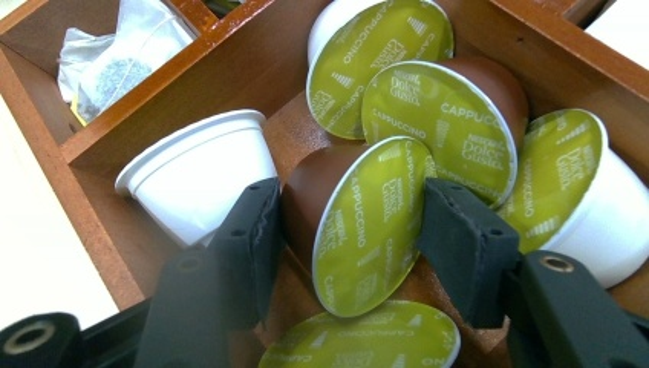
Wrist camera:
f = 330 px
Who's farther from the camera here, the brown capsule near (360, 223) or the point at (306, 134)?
point at (306, 134)
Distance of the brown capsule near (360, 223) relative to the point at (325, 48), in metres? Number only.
0.053
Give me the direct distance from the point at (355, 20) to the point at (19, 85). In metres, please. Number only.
0.108
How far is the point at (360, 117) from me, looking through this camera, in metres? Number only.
0.122
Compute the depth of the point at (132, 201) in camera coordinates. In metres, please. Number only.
0.109
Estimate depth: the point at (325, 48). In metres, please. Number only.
0.098
